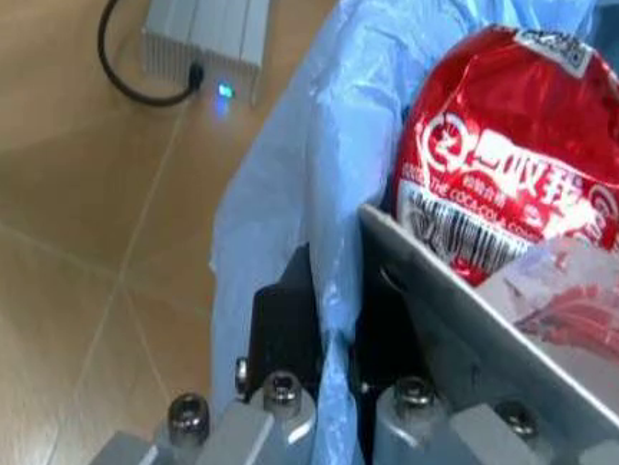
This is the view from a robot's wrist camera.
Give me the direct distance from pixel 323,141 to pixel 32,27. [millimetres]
540 mm
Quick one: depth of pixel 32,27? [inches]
20.1 in
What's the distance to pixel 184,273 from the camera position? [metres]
0.436 m
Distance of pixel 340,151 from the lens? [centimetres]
9.7 cm
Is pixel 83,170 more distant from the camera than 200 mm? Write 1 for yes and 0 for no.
1
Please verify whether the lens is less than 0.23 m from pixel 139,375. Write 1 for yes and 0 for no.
0
